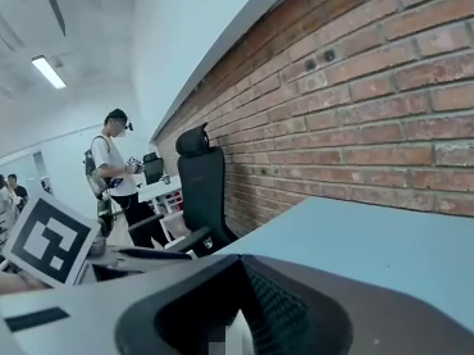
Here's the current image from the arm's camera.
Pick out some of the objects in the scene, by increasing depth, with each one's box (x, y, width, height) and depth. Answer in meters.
1. black office chair: [129, 123, 108, 133], 1.117 m
2. white desk: [138, 176, 44, 65], 1.551 m
3. black office chair: [142, 153, 22, 32], 3.746 m

